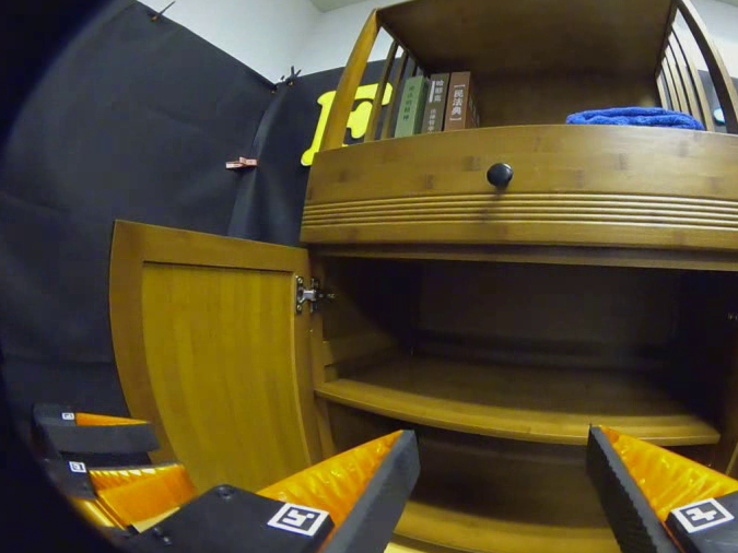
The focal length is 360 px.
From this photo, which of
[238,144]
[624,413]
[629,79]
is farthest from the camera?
[238,144]

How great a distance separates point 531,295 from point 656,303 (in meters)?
0.272

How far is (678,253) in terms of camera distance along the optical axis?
0.220 m

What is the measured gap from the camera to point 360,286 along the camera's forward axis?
1.960ft

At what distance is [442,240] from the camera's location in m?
0.338

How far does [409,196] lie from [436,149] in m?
0.065

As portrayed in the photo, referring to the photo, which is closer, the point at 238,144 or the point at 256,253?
the point at 256,253

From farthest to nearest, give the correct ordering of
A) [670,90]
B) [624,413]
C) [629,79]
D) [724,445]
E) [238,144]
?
[238,144]
[629,79]
[670,90]
[624,413]
[724,445]

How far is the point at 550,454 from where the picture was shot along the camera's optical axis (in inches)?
25.75

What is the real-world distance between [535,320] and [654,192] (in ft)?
1.599

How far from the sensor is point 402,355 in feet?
2.371

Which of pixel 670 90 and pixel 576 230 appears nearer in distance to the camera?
pixel 576 230

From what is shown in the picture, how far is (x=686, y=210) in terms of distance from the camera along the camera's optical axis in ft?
0.684

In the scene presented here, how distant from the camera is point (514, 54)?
578mm

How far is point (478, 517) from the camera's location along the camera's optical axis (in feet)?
1.586

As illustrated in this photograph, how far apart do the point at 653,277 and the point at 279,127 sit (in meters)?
1.178

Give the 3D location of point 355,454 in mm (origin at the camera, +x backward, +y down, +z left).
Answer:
(-124, 78, 11)

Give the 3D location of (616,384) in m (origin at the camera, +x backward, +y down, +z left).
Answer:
(-0.442, 0.210, -0.388)

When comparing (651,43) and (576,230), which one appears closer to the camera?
(576,230)

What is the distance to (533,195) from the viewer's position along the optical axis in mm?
291

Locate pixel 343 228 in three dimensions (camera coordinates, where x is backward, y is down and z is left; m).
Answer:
(-0.406, -0.061, 0.031)

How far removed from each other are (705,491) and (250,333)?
424 mm

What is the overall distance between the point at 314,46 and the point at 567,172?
137.8 cm
